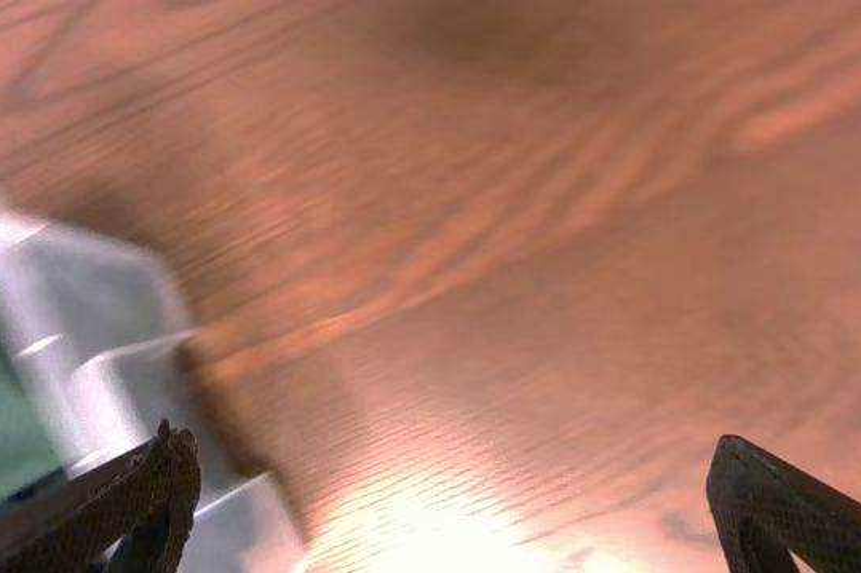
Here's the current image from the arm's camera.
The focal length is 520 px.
Taken left-right from the claw, the green garment seen at <0, 455> is located 29cm to the left.
Looking down the gripper's axis, the fingertips are behind the green garment seen at <0, 455> by 18cm.
